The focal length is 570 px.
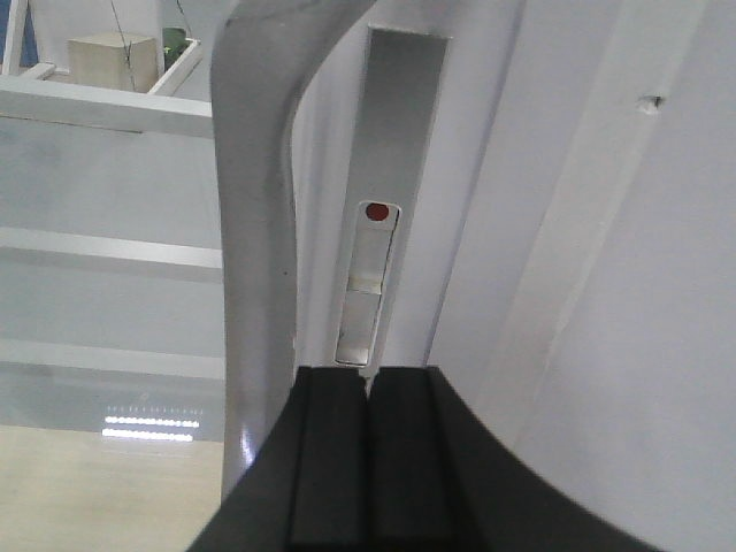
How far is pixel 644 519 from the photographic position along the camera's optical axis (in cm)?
26.4

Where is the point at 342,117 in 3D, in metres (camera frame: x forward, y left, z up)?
(0.205, 0.010, 0.050)

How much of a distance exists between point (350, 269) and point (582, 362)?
11.2 centimetres

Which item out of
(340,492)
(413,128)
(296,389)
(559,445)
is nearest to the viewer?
(340,492)

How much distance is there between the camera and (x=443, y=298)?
0.774ft

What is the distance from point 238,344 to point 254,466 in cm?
10.3

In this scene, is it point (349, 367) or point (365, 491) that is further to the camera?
point (349, 367)

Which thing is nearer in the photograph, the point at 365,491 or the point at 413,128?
the point at 365,491

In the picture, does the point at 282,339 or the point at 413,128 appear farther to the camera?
the point at 413,128

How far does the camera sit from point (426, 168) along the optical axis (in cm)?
21.1

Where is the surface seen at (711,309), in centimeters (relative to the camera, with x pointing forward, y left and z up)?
(22.9, -13.7, -2.1)

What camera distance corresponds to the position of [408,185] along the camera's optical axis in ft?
0.702

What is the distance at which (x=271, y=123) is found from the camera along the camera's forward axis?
0.147m

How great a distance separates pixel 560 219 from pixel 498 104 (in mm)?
53

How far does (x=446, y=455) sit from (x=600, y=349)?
7.49 inches

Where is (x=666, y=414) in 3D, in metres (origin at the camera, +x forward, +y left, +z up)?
(0.251, -0.130, -0.069)

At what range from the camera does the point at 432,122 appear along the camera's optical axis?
204mm

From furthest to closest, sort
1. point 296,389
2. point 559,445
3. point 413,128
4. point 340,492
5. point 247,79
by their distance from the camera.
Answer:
point 559,445 > point 413,128 > point 247,79 > point 296,389 > point 340,492

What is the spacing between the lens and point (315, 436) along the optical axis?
88 mm

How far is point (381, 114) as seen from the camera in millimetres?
201

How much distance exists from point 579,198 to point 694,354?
8.3 cm

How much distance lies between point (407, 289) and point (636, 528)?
0.155 m

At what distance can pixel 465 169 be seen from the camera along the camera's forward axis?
211 millimetres
